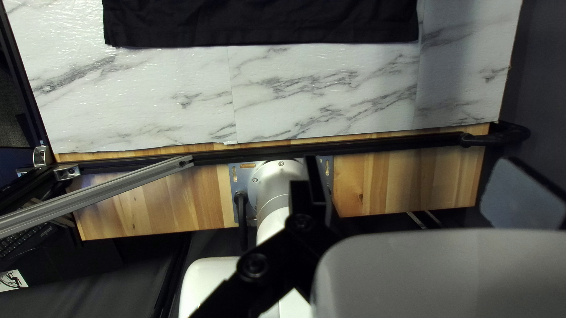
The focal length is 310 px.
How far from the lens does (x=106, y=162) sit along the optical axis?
0.525 meters

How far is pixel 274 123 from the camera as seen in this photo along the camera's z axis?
0.526 metres

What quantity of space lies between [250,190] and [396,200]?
280 millimetres

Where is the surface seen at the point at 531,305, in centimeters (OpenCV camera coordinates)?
(5.2, 2.9, 6.2)

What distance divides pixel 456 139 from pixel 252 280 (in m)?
0.562

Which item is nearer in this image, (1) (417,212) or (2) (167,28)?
(2) (167,28)

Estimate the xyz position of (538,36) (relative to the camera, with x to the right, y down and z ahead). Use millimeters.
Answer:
(427, -201, 501)

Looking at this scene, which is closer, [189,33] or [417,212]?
[189,33]

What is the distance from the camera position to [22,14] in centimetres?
44.4

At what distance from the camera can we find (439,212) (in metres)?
0.625

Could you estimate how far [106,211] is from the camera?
0.571m

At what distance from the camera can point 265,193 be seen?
47.7 cm

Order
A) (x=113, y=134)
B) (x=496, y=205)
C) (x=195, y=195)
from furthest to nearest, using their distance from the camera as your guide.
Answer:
(x=195, y=195) > (x=113, y=134) > (x=496, y=205)

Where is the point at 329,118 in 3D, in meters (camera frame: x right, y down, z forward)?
(0.094, -0.073, 0.528)

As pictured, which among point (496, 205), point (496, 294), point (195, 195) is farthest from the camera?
point (195, 195)

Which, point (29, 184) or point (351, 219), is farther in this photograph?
point (351, 219)

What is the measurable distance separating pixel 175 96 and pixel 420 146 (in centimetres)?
42.9

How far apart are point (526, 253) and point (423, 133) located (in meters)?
0.523

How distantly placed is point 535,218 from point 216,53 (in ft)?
1.471

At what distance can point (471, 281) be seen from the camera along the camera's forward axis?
67mm

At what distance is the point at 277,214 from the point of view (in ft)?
1.297

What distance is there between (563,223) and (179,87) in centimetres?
48.1

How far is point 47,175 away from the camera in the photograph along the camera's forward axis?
1.608 feet
